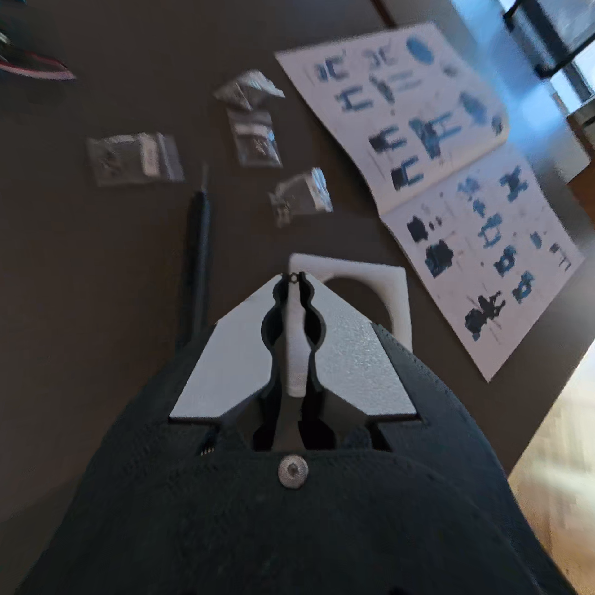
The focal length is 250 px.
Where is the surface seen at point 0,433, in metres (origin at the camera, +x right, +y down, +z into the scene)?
(-0.174, 0.080, 0.147)

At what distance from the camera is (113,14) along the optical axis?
0.22 m

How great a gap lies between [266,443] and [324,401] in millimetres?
148

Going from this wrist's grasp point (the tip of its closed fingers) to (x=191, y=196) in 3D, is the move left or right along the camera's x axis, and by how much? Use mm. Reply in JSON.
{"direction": "left", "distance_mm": 87}

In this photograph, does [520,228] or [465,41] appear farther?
[465,41]

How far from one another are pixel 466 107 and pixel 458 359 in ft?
1.08

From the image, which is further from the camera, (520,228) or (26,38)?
(520,228)

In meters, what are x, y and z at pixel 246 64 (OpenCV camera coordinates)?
(-0.051, -0.236, 0.253)

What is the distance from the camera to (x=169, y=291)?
0.624 ft

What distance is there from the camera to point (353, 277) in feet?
0.77

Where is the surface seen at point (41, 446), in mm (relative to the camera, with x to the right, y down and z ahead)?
(-155, 90, 151)

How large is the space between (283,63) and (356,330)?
0.32 metres

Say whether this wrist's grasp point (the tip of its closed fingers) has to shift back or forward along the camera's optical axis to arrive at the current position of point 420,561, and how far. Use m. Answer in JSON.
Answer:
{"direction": "back", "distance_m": 0.114}

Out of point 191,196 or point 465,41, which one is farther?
point 465,41

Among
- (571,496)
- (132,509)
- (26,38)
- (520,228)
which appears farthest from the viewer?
(571,496)

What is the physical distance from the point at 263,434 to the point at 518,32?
8.175 ft

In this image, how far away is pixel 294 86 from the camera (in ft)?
0.87

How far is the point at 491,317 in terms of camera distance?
0.953 feet

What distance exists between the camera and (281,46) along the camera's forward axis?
271 millimetres

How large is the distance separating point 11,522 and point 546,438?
251.1 cm

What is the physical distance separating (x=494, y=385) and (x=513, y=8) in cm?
234.8

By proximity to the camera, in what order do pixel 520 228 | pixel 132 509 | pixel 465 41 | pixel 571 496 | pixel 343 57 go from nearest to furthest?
pixel 132 509
pixel 343 57
pixel 520 228
pixel 465 41
pixel 571 496

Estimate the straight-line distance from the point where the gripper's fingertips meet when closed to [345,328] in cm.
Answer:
6.7

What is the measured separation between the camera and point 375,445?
0.06 m

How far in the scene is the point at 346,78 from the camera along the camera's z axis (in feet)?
0.95

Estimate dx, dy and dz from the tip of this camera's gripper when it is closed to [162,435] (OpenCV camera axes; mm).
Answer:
(-31, 46, -93)

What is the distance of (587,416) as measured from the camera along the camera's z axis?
6.013ft
